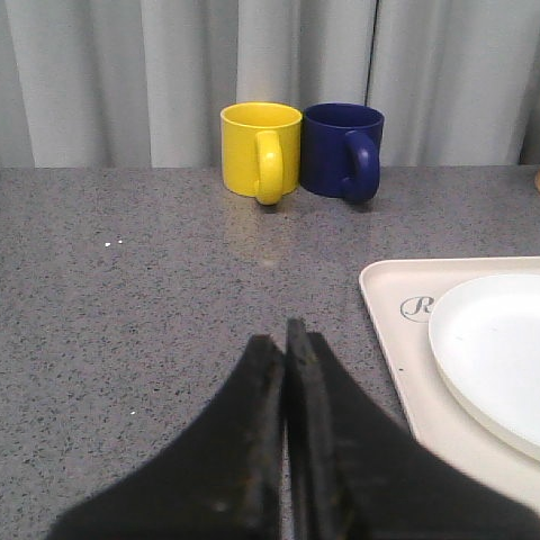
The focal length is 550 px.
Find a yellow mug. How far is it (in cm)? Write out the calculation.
Location: (261, 129)
Edges: (222, 153), (299, 153)
Size in the image = 299 - 222 = 77 px
True size ≈ 8.4 cm
Depth = focal length * true size / size in the image = 550 * 8.4 / 77 = 60.0 cm
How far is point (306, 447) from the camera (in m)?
0.091
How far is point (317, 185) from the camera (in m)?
0.607
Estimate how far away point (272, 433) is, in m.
0.088
